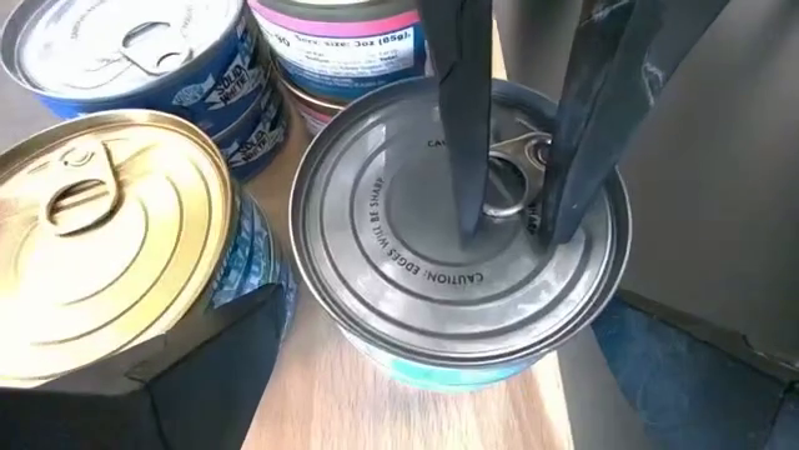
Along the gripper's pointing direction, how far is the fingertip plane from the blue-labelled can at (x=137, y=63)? 4.8 cm
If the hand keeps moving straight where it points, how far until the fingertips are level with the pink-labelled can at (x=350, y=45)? 3.1 cm
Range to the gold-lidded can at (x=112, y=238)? 10.6 cm
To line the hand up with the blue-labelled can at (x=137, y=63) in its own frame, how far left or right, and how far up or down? 9.9 cm left, 6.2 cm up
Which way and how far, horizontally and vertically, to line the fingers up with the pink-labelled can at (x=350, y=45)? 2.6 cm left, 6.5 cm up
